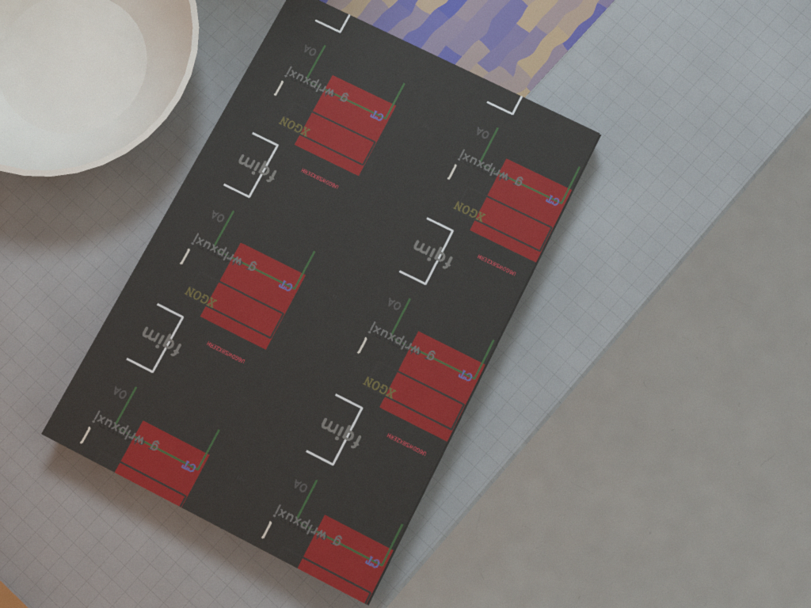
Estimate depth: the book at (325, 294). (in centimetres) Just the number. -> 50.8
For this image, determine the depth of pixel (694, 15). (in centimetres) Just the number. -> 55.3
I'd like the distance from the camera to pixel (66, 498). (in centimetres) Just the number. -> 50.8
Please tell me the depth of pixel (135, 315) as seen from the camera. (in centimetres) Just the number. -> 50.6
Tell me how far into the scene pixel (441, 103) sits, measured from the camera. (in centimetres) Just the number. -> 52.5
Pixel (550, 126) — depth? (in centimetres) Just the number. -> 52.3
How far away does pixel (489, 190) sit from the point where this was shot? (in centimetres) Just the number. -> 51.7
